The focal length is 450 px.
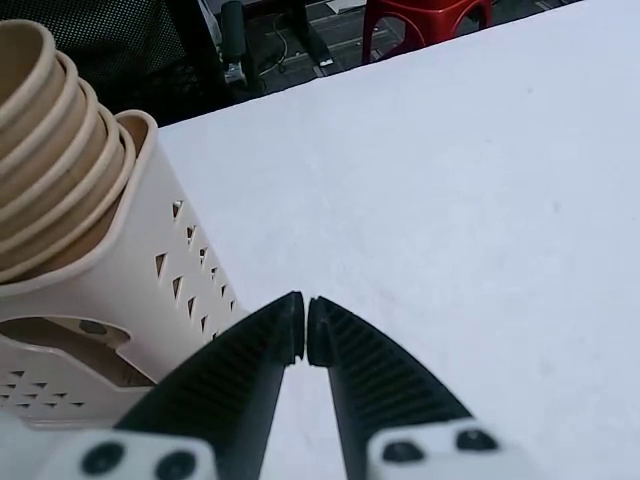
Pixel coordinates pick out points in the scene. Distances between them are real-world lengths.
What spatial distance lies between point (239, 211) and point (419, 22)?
0.77 m

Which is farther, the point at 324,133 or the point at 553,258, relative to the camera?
the point at 324,133

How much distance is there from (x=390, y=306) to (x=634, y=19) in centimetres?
37.0

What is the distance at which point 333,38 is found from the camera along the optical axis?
156.9 centimetres

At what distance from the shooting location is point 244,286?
1.020 feet

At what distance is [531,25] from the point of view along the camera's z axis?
17.02 inches

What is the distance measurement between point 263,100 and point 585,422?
356 millimetres

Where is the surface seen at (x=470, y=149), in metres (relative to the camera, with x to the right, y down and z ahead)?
(0.121, -0.065, 0.352)

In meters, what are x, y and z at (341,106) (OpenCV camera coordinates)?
(0.024, -0.115, 0.410)

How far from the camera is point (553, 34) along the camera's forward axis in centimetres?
42.0

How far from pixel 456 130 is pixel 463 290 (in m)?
0.15

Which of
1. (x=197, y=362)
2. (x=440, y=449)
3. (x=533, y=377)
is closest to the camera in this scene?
(x=440, y=449)

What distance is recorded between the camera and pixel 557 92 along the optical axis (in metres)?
0.37

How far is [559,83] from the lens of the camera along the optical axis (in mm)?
380

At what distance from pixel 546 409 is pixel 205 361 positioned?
203mm

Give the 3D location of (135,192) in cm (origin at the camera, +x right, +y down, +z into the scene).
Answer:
(-5.8, -1.3, 14.8)

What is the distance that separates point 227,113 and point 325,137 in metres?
0.11

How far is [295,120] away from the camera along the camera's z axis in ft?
1.34

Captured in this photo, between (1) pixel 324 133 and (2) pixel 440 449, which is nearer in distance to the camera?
(2) pixel 440 449

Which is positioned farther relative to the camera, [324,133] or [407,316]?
[324,133]

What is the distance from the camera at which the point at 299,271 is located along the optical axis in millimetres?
309

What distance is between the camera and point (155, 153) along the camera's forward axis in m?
0.16

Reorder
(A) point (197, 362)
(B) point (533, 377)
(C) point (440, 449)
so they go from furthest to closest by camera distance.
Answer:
(B) point (533, 377)
(A) point (197, 362)
(C) point (440, 449)
